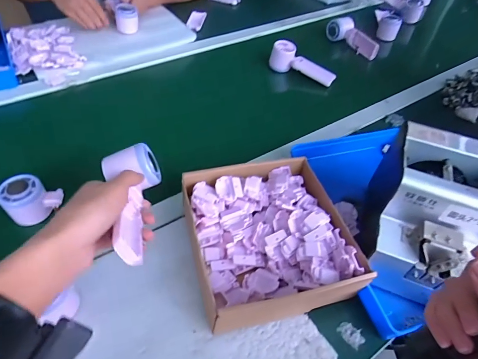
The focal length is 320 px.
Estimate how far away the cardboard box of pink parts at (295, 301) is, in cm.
43.8
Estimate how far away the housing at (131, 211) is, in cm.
36.4
